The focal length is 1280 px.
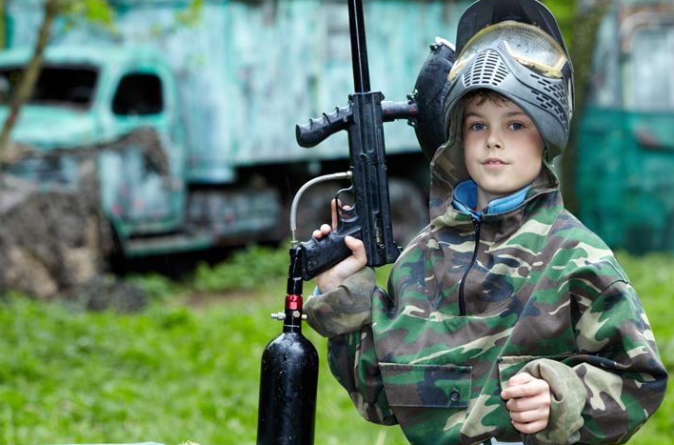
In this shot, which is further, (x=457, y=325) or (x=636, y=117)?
(x=636, y=117)

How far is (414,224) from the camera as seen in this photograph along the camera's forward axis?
14649mm

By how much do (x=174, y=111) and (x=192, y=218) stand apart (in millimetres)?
1099

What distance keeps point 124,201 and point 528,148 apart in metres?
9.52

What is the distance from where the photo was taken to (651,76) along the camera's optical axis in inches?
540

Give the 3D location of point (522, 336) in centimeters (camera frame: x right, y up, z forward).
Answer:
(39, -24, 273)

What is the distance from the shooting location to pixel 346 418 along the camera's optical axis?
7075 mm

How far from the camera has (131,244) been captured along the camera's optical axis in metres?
12.2

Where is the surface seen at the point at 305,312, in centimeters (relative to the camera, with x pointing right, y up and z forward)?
(-7, -21, 299)

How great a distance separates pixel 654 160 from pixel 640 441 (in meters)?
7.11

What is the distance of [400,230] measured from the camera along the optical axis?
14.6m

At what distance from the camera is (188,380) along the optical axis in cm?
803

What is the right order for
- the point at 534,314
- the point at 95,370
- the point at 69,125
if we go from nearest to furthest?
the point at 534,314, the point at 95,370, the point at 69,125

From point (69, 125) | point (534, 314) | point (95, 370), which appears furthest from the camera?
point (69, 125)

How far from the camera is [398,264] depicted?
9.83 ft

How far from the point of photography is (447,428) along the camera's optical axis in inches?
109

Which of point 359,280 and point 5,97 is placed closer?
point 359,280

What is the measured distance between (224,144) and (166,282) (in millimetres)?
1557

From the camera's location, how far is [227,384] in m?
7.90

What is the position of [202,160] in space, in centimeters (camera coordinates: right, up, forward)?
(-136, 63, 1299)

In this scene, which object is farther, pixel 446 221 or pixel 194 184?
pixel 194 184

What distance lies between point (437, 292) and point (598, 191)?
1103 cm

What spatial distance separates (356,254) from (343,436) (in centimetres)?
362
